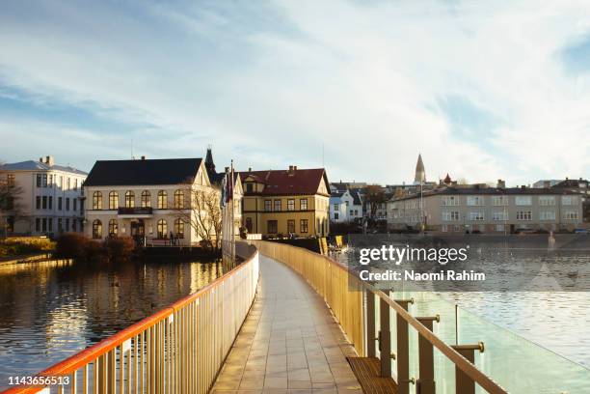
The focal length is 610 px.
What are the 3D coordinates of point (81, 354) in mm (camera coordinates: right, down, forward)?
(-1174, 866, 3352)

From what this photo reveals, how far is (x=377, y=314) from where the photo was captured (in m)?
8.26

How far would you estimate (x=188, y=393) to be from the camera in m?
6.29

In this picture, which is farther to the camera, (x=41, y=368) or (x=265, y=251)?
(x=265, y=251)

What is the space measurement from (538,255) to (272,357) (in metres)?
61.9

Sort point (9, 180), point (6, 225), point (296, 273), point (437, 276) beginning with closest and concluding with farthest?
point (296, 273), point (437, 276), point (6, 225), point (9, 180)

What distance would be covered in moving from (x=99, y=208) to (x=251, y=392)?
214 ft

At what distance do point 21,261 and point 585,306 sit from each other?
4123 centimetres

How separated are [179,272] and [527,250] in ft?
153

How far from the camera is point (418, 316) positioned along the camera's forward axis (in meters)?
6.64

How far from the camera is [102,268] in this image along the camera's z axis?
1966 inches

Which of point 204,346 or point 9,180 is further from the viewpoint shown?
point 9,180

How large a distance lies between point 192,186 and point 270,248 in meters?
22.7

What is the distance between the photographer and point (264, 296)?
1852 centimetres

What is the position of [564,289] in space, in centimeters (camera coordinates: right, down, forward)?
(1523, 520, 3447)

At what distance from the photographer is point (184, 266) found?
2029 inches

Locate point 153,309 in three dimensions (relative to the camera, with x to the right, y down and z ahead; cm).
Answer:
(-596, 474, 2575)

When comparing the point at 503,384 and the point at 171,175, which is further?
the point at 171,175

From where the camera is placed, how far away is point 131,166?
7081cm

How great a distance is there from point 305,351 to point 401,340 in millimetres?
3968

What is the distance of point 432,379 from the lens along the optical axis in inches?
194

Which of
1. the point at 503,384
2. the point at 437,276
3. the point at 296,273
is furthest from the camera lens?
the point at 437,276

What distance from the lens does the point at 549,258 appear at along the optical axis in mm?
61281
